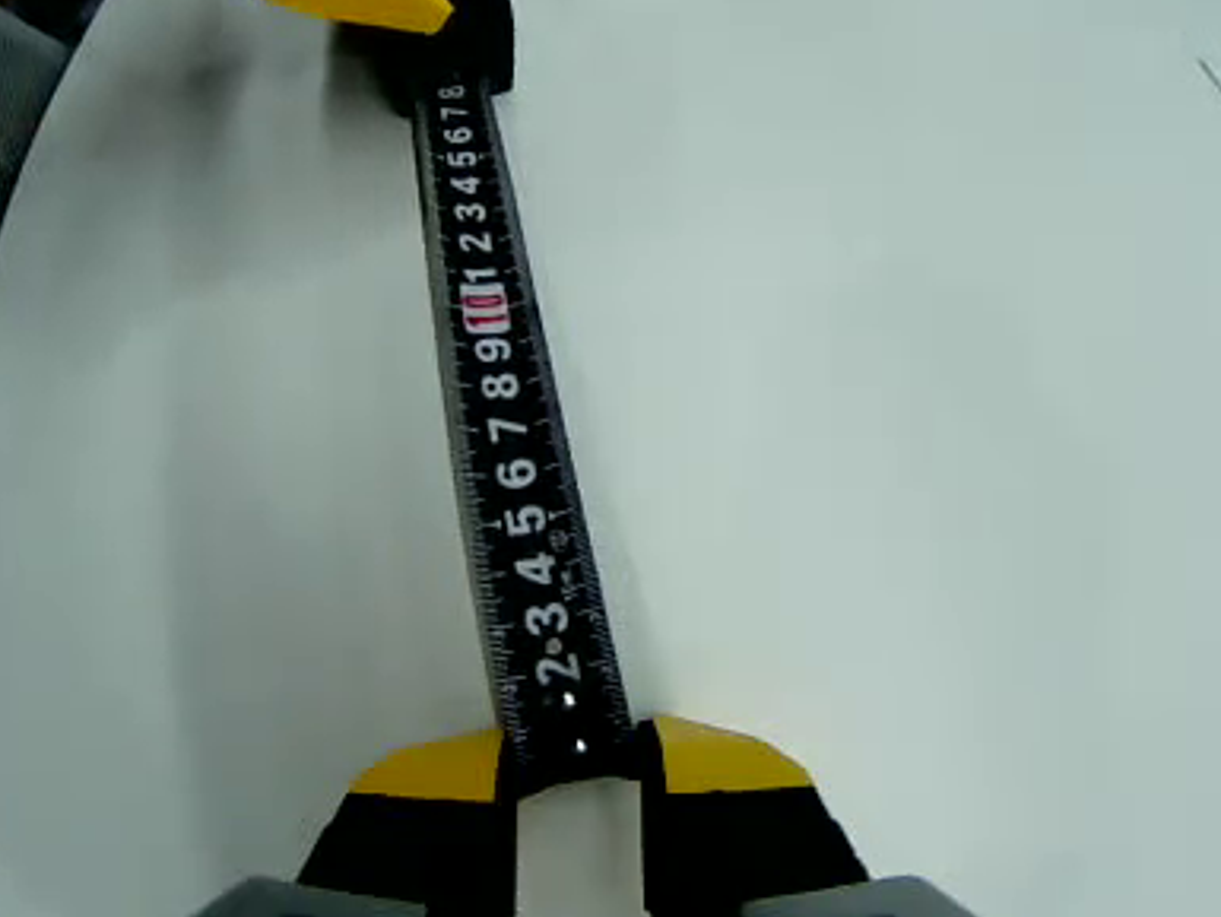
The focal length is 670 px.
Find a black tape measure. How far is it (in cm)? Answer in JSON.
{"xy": [559, 696], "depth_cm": 11.0}
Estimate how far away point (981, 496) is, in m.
0.14
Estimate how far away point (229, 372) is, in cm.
16.2
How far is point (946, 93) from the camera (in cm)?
18.2
